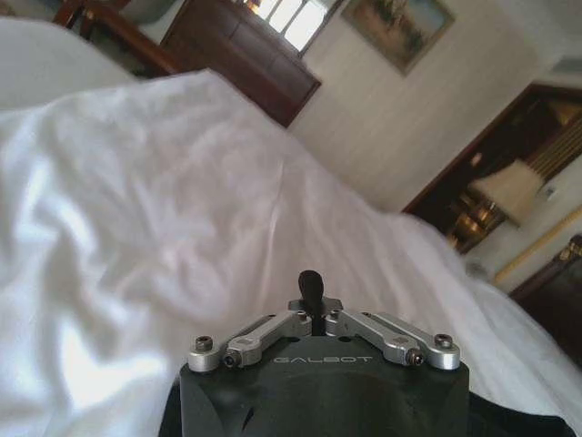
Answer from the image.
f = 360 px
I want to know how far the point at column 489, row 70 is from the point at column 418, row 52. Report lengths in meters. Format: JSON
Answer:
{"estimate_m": 0.71}
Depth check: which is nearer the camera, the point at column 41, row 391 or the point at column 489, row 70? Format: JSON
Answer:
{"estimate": "point at column 41, row 391"}
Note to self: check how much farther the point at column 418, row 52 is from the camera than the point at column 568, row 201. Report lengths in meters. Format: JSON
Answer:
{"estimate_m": 0.93}
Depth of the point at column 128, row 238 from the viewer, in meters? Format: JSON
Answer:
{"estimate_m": 0.41}
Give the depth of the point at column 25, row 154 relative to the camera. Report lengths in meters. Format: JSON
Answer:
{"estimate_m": 0.39}
